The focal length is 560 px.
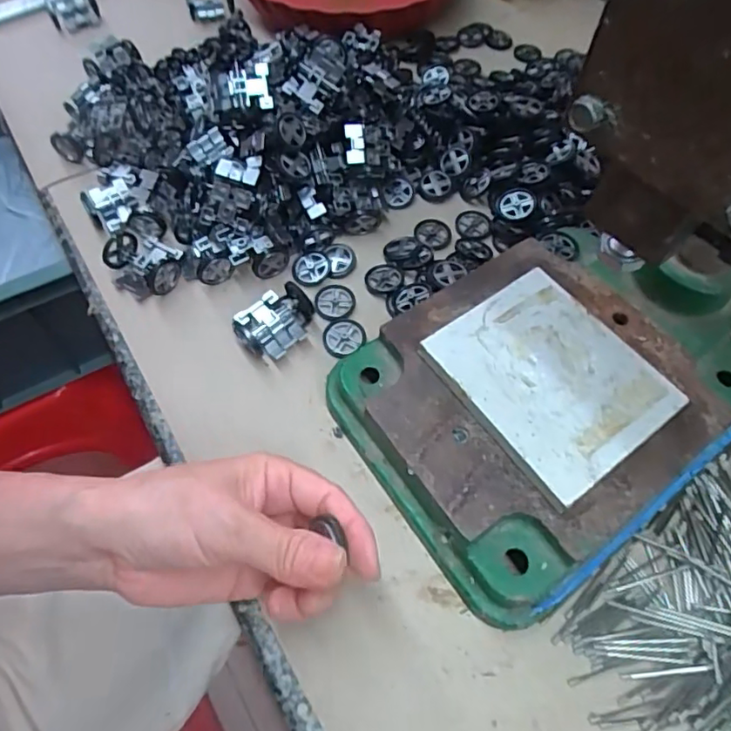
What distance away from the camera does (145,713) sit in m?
0.457

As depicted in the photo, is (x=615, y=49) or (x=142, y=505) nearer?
(x=615, y=49)

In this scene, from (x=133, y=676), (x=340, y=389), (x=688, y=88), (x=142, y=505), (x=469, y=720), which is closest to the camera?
(x=688, y=88)

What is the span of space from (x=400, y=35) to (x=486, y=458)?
0.440 m

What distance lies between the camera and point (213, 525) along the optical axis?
24.2cm

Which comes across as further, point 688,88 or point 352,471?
point 352,471

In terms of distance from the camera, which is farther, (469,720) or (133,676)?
(133,676)

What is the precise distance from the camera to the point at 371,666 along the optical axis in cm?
28.9

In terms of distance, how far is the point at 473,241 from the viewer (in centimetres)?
40.5

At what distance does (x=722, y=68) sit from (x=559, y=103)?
1.165 ft

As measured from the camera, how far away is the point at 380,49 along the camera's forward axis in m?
0.473

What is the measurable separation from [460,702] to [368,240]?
0.278 meters

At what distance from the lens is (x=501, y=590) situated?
27.8 cm

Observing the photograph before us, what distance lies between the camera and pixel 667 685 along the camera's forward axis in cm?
28.5

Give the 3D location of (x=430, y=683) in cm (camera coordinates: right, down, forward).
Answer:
(3.0, 14.5, 28.5)

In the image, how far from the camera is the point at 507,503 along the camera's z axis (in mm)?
282

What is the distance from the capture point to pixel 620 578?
0.305 metres

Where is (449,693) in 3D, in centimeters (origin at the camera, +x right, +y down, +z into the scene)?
(3.8, 14.8, 28.3)

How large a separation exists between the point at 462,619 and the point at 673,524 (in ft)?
0.413

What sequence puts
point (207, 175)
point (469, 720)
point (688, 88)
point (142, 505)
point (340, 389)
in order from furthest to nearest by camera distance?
point (207, 175) > point (340, 389) > point (469, 720) > point (142, 505) > point (688, 88)

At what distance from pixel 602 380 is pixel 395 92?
24.7cm

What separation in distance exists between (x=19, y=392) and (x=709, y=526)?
23.86 inches

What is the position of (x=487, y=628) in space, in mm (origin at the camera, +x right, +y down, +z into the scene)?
(59, 125, 296)
